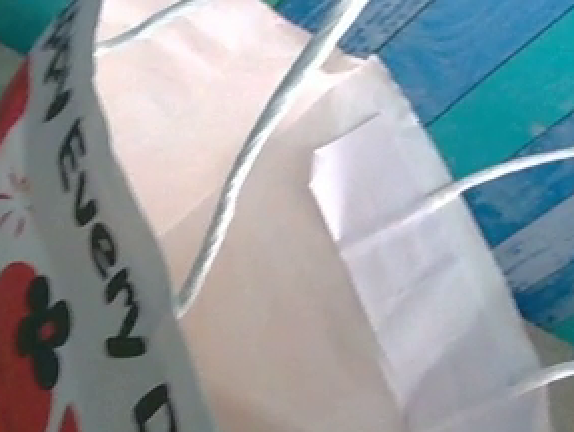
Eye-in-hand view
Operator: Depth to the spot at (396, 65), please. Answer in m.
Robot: 0.664 metres
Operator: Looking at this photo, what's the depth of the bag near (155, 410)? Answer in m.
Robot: 0.160 metres
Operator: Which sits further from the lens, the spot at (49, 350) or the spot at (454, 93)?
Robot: the spot at (454, 93)
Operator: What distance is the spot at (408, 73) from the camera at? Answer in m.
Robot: 0.671 metres
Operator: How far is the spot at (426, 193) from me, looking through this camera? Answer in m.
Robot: 0.297 metres
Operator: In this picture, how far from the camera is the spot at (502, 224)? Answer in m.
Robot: 0.832 metres
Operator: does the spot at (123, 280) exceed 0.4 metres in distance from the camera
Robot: no
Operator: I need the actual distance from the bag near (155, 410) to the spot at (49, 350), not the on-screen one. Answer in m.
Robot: 0.047 metres
